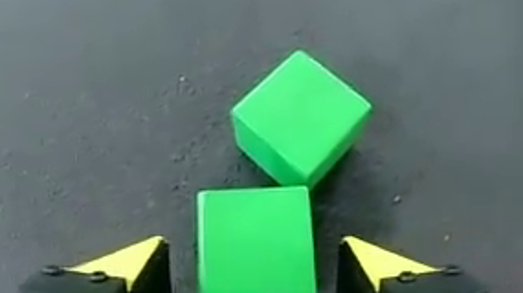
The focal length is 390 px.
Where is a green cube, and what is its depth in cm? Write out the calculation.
Position in the image: (257, 246)
Opposite edges: (197, 248), (313, 243)
Size in pixels = √((313 − 197)² + (248 − 243)²) = 116 px
Physical size ≈ 2.9 cm
Depth = focal length × physical size ÷ size in pixels = 390 × 2.9 ÷ 116 = 9.8 cm
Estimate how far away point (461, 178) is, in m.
0.131
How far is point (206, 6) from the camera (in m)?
0.169
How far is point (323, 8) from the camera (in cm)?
16.8
